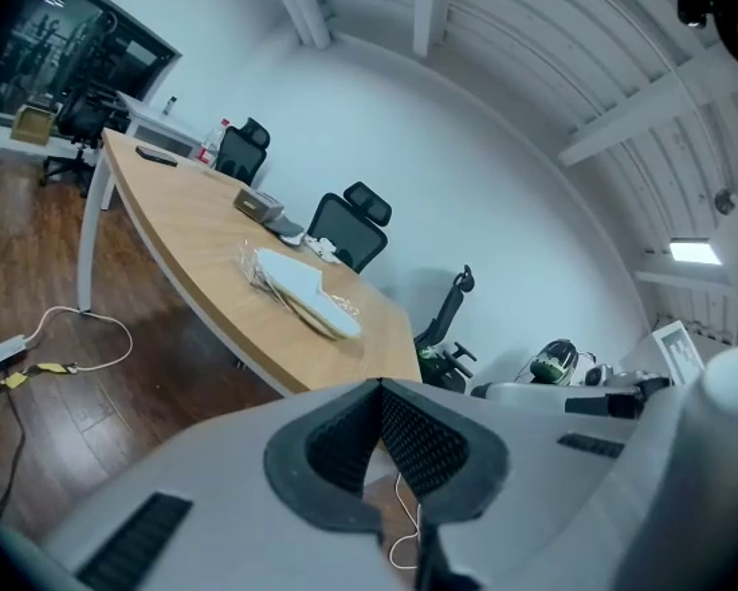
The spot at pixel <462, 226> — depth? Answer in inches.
The depth is 63.9 inches.
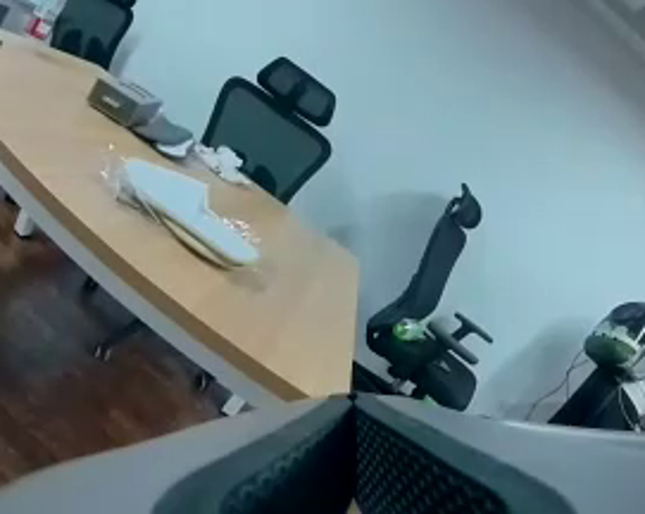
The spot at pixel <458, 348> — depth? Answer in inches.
The depth is 51.3 inches.
